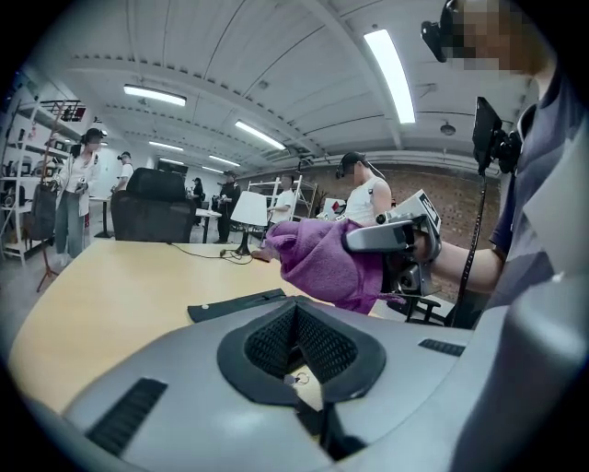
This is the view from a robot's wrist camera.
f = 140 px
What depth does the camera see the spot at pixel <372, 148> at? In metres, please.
around 2.617 metres
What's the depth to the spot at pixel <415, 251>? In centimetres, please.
around 14.6 centimetres
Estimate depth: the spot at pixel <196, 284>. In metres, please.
around 0.398 metres
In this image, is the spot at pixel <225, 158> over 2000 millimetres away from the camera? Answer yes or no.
yes
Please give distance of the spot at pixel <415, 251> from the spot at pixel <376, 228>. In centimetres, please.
around 7.4 centimetres
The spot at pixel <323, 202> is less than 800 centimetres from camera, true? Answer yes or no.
yes
